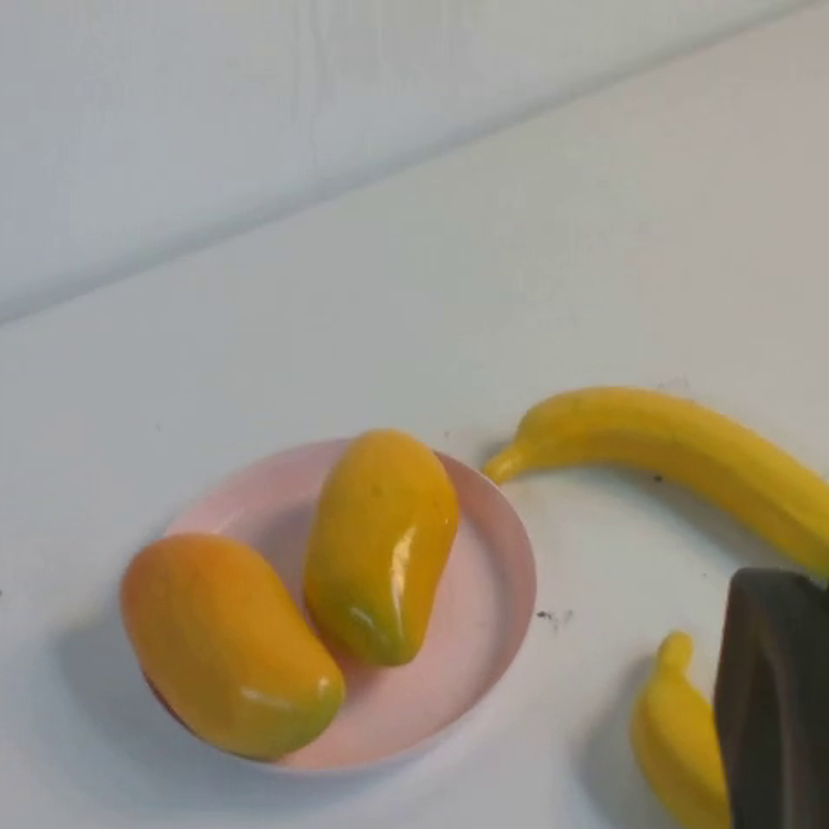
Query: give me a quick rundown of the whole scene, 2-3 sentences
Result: A shallow pink plate holding two yellow-orange mangoes with greenish tips sits on a white surface. Two yellow bananas lie to the right of it, both cut off by the frame or the dark gripper part at the right edge. A plain white wall-like surface runs along the top.
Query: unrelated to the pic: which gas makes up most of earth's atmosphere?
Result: Nitrogen
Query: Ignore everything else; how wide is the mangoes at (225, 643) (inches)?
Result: Roughly 2.5 inches
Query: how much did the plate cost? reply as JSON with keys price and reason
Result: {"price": null, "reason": "can't tell the cost from a photo"}
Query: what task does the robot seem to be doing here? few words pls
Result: Probably sorting or picking up fruit
